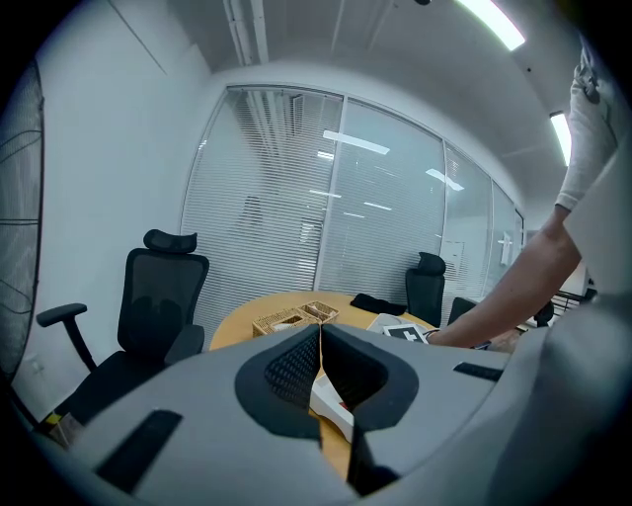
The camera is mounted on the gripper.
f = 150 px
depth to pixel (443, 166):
106.2 cm.
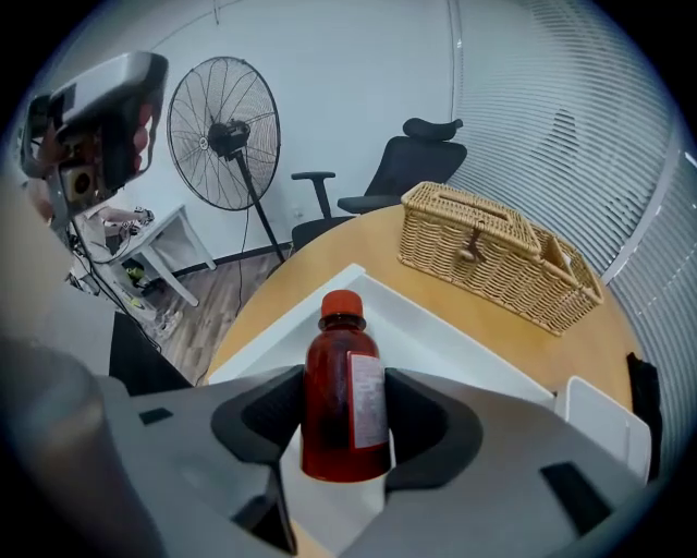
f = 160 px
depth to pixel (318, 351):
8.7 cm.
